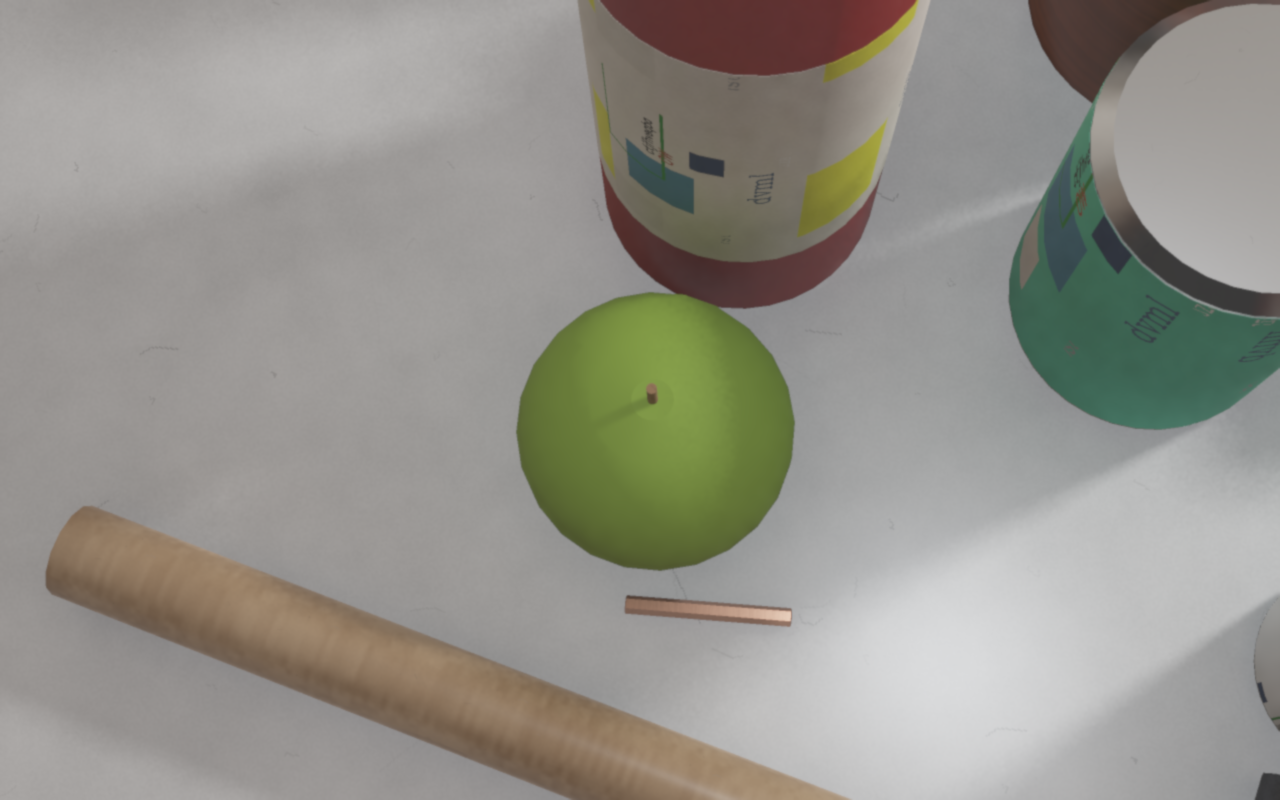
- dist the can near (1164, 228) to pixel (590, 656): 185 mm
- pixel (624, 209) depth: 450 mm
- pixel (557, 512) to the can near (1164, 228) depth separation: 57 mm
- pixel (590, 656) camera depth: 458 mm
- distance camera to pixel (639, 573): 463 mm
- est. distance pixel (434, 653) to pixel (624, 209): 123 mm
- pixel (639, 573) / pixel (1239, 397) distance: 162 mm
